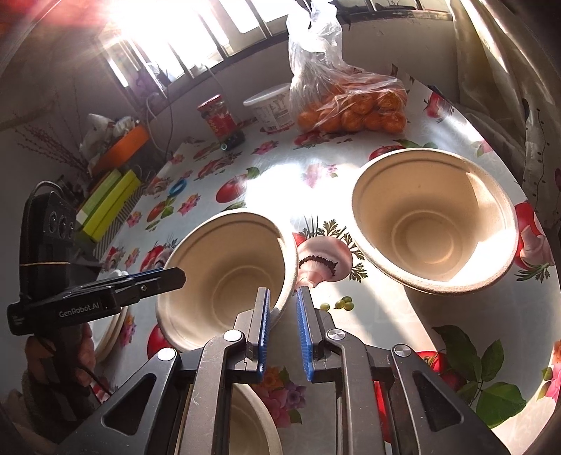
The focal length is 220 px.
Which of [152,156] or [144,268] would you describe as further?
[152,156]

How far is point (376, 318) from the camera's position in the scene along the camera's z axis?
13.4cm

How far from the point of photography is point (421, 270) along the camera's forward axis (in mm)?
136

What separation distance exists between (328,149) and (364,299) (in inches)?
9.21

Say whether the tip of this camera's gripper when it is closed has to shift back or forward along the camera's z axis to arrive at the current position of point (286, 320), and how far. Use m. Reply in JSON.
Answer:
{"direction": "forward", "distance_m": 0.034}

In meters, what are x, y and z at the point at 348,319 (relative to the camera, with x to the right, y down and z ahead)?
(0.050, 0.059, 0.143)

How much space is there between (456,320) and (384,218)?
10.0cm

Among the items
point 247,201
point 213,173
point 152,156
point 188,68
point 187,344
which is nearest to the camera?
point 187,344

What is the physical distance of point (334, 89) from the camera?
0.949 feet

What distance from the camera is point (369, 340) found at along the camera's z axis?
0.415ft

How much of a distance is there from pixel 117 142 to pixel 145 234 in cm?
43.6

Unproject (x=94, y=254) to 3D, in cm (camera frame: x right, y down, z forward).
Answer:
(-56.1, 5.0, 47.0)

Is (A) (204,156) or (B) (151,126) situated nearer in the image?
(A) (204,156)

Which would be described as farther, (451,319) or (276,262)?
(276,262)

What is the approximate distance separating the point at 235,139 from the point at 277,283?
0.421 metres

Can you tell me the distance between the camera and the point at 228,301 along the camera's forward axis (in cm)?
18.2

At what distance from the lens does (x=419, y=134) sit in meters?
0.237

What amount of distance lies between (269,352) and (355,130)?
1.071 ft

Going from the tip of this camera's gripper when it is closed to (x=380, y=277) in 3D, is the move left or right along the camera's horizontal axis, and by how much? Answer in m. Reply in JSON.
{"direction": "right", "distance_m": 0.076}

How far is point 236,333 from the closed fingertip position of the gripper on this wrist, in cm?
5.4

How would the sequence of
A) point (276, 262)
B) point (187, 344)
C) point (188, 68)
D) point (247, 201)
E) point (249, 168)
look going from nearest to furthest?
point (187, 344) → point (276, 262) → point (247, 201) → point (249, 168) → point (188, 68)

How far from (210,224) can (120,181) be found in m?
0.629

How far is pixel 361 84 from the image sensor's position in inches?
10.50

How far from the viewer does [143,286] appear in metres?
0.137

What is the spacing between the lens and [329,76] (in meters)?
0.280

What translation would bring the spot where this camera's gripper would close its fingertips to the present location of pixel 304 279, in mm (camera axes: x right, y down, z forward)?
(19, -1, 52)

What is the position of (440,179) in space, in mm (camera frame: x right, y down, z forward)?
(136, -50, 140)
